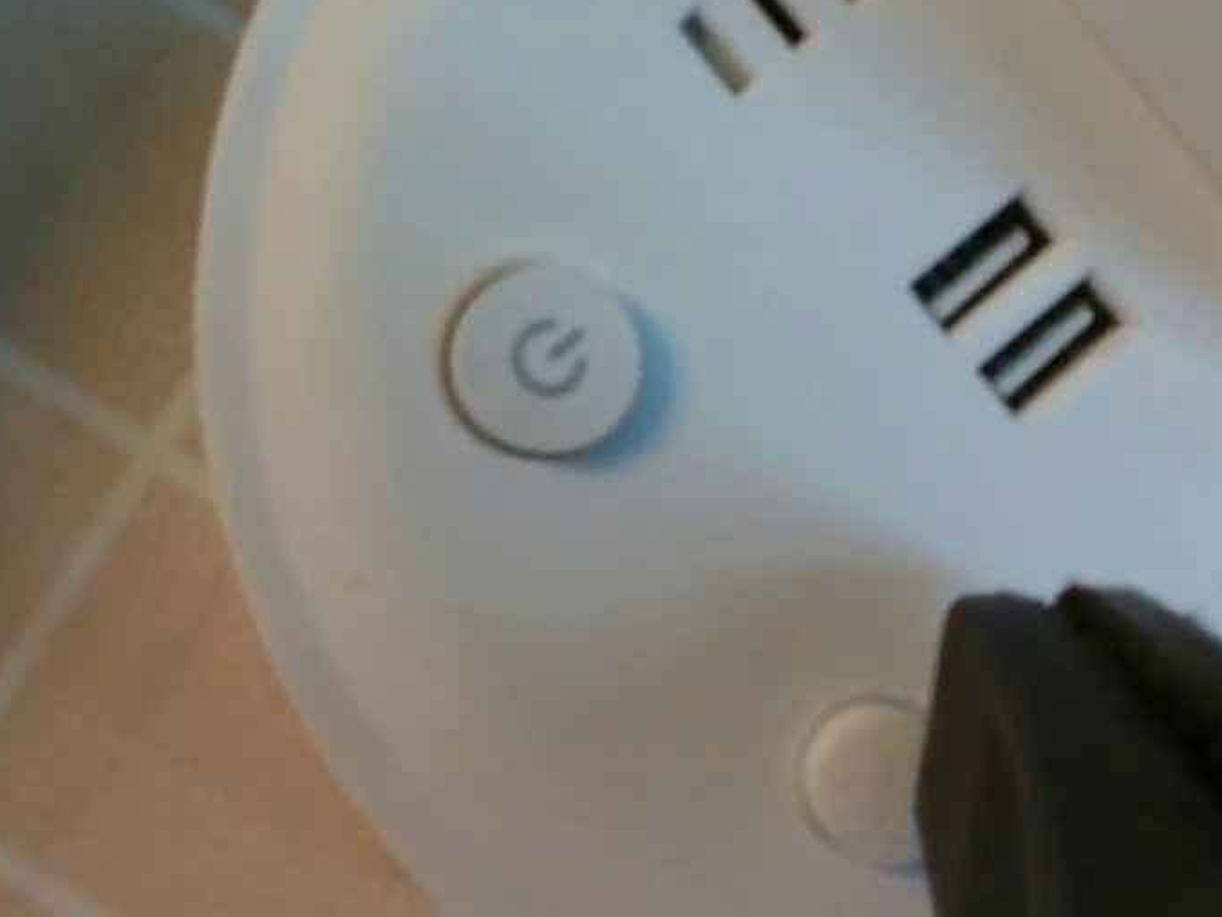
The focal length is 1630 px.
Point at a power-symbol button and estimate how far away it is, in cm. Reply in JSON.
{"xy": [546, 359], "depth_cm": 12.6}
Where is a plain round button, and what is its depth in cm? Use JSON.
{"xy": [857, 773], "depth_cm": 12.6}
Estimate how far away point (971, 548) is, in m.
0.129
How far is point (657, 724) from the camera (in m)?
0.126
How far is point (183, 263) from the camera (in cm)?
15.5
